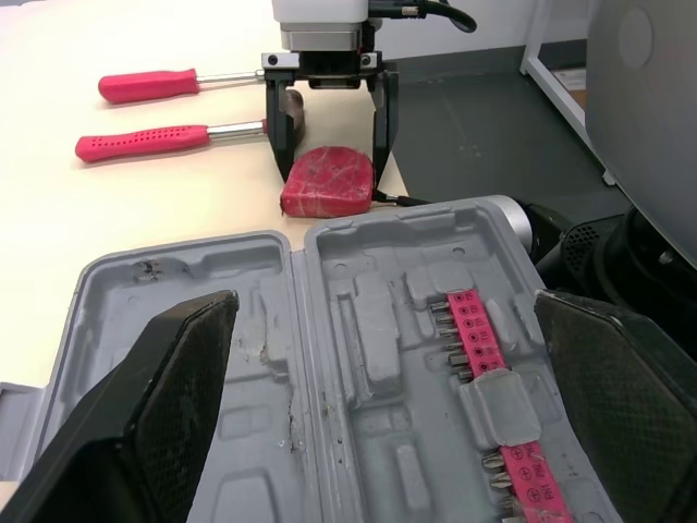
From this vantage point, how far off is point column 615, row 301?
Estimated at 22 cm.
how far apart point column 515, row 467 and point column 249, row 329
Around 14 cm, point to point.
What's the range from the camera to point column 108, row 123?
Point column 108, row 123 sits about 37 cm away.
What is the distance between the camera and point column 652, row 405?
I'd estimate 6 cm.
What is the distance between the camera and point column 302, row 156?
Its depth is about 29 cm.
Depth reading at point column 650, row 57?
The camera is 14 cm from point column 650, row 57.
